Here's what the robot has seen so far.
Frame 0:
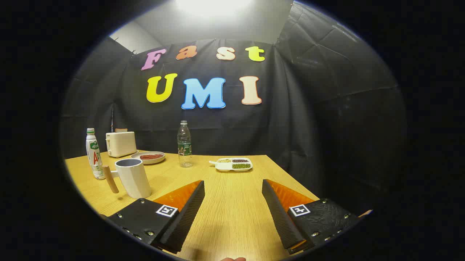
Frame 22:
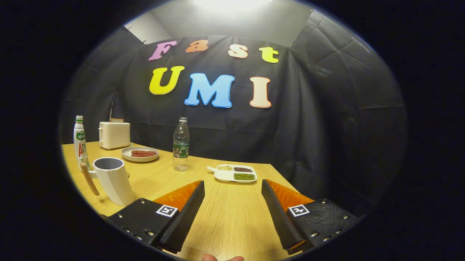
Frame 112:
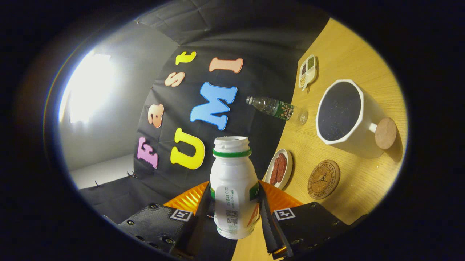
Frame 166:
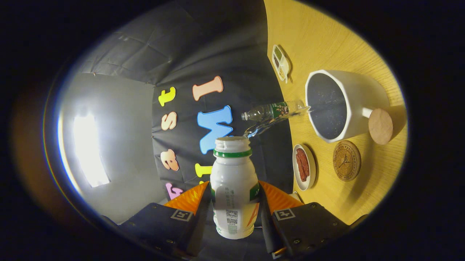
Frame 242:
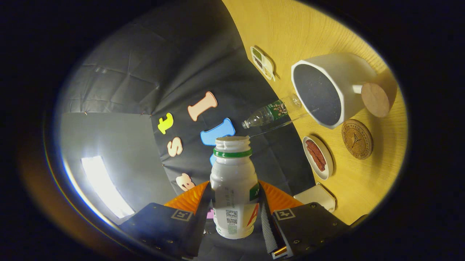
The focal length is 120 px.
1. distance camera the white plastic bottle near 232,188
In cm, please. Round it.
10 cm
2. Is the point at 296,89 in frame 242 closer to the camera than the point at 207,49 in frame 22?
yes
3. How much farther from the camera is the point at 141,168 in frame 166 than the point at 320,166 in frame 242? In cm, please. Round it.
69 cm
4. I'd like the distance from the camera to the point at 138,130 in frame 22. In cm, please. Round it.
74 cm
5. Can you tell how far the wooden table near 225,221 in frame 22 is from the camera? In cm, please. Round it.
17 cm
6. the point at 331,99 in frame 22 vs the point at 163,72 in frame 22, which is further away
the point at 163,72 in frame 22
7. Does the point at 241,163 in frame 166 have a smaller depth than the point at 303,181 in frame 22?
yes
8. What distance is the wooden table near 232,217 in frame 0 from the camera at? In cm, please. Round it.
17 cm
